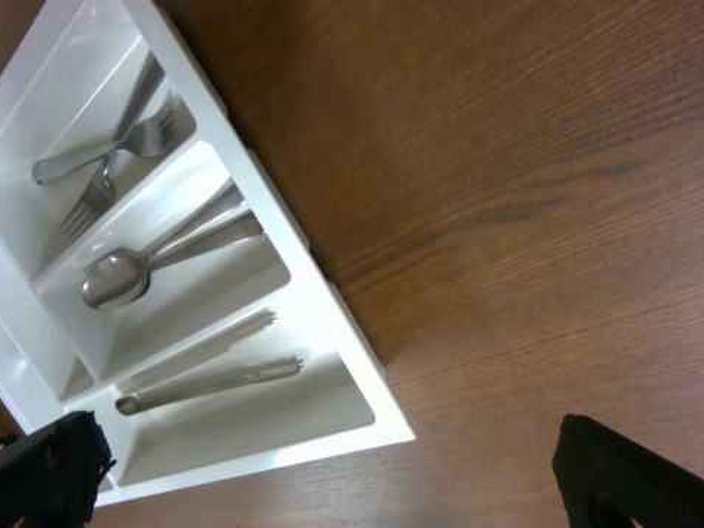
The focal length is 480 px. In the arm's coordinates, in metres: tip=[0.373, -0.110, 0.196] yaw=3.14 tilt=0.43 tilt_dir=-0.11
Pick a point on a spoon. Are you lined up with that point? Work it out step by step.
Spoon: pixel (220, 226)
Spot straight below the gripper: (477, 200)
Offset right in the picture: about -0.175 m
Offset up in the picture: about -0.036 m
Picture right, in the arm's axes = (cos(yaw), sin(yaw)) = (cos(3.14), sin(3.14)) = (-1.000, 0.002)
Picture up, in the arm's axes = (-sin(yaw), cos(yaw)) = (-0.002, -1.000)
Move = offset right * picture right + offset up * picture up = -0.175 * (-1.000, 0.002) + (-0.036) * (-0.002, -1.000) = (0.175, 0.036) m
New position = tip + move = (0.373, -0.110) + (0.175, 0.036) = (0.548, -0.074) m
Length of the move = sqrt(0.175^2 + 0.036^2) = 0.179 m
Lined up (within 0.02 m)? 0.179 >= 0.02, so no
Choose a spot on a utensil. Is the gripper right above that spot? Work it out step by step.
Utensil: pixel (169, 393)
Spot straight below the gripper: (477, 200)
Offset right in the picture: about -0.250 m
Offset up in the picture: about -0.208 m
Picture right, in the arm's axes = (cos(yaw), sin(yaw)) = (cos(3.14), sin(3.14)) = (-1.000, 0.002)
Picture up, in the arm's axes = (-sin(yaw), cos(yaw)) = (-0.002, -1.000)
Move = offset right * picture right + offset up * picture up = -0.250 * (-1.000, 0.002) + (-0.208) * (-0.002, -1.000) = (0.250, 0.207) m
New position = tip + move = (0.373, -0.110) + (0.250, 0.207) = (0.623, 0.097) m
Length of the move = sqrt(0.250^2 + 0.207^2) = 0.325 m
Lined up (within 0.02 m)? 0.325 >= 0.02, so no
